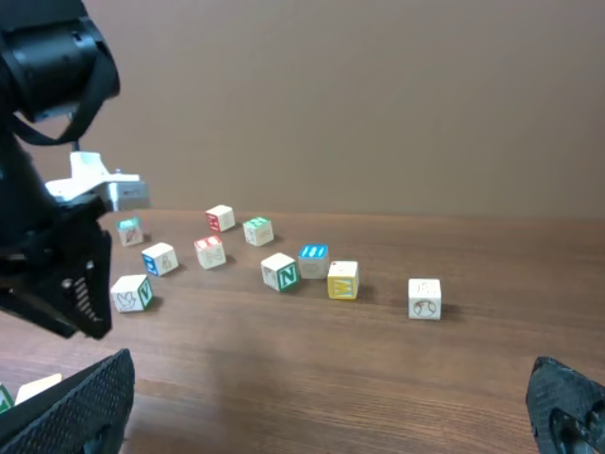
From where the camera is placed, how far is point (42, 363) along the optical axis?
0.407 metres

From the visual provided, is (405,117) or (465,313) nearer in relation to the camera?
(465,313)

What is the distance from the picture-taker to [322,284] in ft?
1.561

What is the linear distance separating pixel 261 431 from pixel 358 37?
1.584ft

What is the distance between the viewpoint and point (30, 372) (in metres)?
0.398

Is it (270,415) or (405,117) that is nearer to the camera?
(270,415)

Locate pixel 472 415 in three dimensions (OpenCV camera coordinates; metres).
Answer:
(0.124, 0.138, 0.290)

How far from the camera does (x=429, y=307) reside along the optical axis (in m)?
0.387

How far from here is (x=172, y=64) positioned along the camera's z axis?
645 mm

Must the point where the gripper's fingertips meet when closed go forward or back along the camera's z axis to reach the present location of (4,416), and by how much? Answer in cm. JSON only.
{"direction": "back", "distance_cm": 2.7}

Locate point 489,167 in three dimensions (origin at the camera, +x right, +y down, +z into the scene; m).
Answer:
(0.265, -0.085, 0.558)

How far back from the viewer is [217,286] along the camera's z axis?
0.498 m

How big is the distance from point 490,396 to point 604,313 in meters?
0.165

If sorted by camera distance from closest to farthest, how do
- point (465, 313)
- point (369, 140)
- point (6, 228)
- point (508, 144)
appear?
point (6, 228) < point (465, 313) < point (508, 144) < point (369, 140)

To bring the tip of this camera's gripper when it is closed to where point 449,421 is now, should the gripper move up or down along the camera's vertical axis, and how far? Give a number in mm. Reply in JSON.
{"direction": "down", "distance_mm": 107}

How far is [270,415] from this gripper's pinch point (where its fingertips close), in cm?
24.9

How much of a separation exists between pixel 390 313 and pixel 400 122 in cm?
29.1

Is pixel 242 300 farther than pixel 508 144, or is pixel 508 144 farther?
pixel 508 144

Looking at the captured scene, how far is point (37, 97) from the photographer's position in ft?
0.839

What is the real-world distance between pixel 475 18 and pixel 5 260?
21.09 inches

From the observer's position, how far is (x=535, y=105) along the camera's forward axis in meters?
0.508

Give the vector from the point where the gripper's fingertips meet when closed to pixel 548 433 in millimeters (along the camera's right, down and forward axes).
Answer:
(45, 9, -12)

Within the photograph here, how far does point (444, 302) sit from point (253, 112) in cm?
40.3

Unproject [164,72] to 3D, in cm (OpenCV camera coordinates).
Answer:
(-21.5, -24.2, 65.5)

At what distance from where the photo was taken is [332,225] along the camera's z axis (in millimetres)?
623

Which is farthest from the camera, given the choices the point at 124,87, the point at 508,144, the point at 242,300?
the point at 124,87
